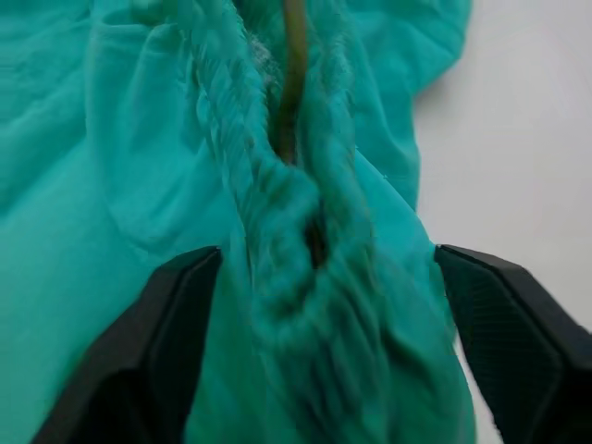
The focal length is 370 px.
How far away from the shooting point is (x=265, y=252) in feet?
0.263

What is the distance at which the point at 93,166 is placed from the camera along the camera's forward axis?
0.382ft

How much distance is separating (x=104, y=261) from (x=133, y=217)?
15mm

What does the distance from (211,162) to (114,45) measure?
57 millimetres

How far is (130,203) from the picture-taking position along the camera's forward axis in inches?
4.39

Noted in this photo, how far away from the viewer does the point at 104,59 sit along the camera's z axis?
0.402 feet

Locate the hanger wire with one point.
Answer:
(293, 83)

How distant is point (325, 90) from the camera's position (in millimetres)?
95

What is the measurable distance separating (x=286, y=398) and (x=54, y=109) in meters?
0.123

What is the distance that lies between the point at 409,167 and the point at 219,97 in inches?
3.02

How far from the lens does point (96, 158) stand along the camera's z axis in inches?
4.57

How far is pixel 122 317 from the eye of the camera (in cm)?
6.6

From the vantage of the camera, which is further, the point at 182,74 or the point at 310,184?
the point at 182,74

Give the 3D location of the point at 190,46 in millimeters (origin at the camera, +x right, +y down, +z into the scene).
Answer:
(-34, -58, 119)

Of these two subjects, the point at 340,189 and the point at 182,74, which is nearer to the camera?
the point at 340,189

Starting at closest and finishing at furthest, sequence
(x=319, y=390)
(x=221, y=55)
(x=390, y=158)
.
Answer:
(x=319, y=390) < (x=221, y=55) < (x=390, y=158)

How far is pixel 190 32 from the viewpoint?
0.378 ft

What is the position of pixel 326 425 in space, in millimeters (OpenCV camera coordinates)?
(7, 41, 73)
